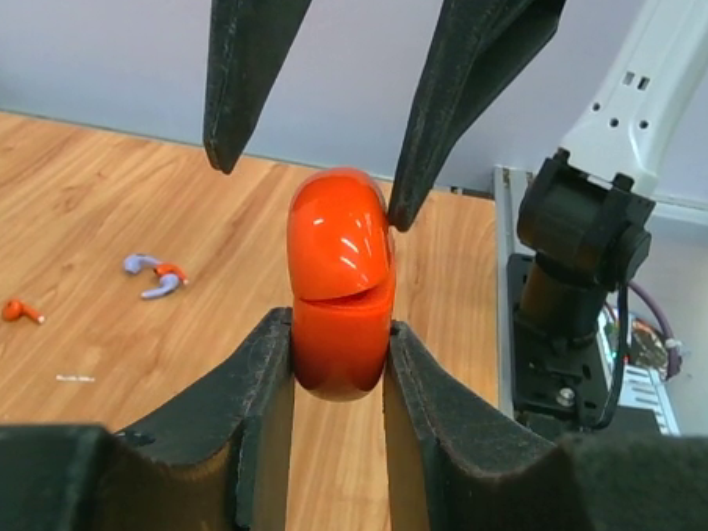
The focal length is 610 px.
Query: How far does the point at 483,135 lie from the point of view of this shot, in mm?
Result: 765 millimeters
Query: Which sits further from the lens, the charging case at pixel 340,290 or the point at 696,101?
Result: the point at 696,101
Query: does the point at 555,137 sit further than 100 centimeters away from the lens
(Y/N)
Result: N
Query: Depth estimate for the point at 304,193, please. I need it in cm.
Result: 12.7 centimeters
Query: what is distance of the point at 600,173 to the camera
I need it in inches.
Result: 16.3 inches
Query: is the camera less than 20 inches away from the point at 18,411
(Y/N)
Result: Y
